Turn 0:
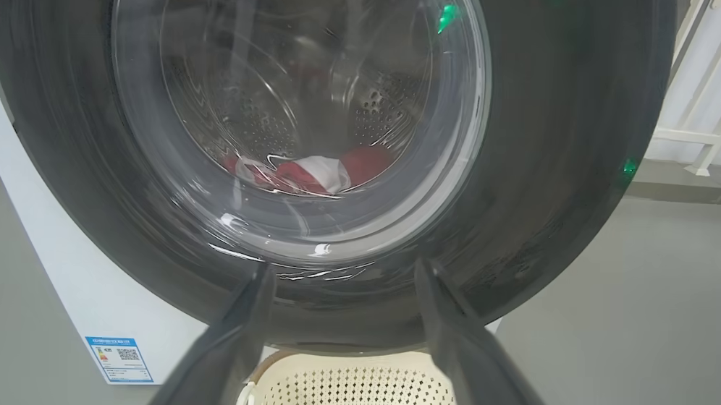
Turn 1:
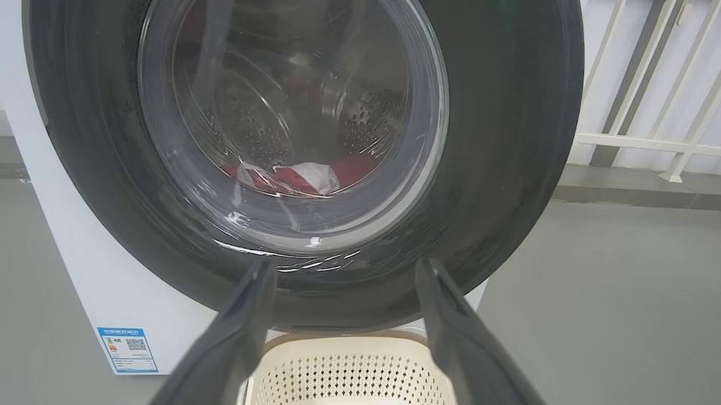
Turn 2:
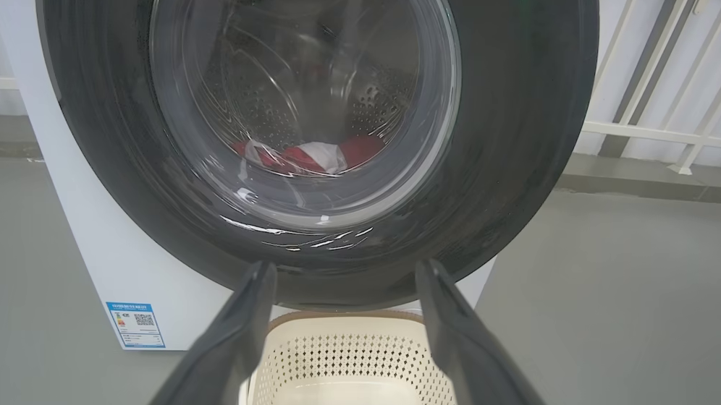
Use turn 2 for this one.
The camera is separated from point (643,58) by 53.7 inches.
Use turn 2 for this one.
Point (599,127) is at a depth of 58.5 inches.
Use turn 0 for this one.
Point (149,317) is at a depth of 18.3 inches.
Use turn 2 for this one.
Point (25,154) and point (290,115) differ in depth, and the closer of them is point (290,115).
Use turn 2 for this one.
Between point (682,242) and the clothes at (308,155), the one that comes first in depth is the clothes at (308,155).
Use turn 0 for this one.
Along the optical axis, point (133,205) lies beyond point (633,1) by 5.4 inches.
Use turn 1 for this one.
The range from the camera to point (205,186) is 17.5 inches.
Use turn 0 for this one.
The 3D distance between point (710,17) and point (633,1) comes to 57.9 inches.
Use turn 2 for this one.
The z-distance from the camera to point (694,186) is 52.4 inches.
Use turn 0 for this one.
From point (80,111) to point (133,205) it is 3.8 inches.
